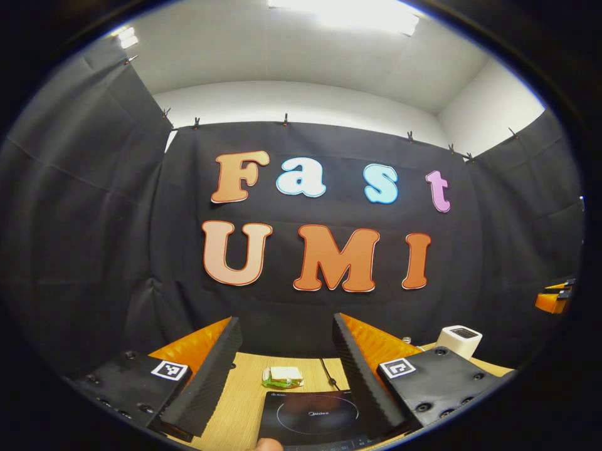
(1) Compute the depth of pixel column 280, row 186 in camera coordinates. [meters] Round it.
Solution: roughly 0.88 meters
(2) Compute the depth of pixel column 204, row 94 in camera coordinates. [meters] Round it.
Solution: roughly 1.17 meters
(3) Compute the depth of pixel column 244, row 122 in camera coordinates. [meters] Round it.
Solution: roughly 0.98 meters
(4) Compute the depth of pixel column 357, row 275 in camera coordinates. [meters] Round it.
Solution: roughly 0.79 meters
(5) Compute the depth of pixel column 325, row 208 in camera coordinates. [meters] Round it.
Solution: roughly 0.86 meters
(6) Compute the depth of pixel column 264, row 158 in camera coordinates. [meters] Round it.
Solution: roughly 0.92 meters
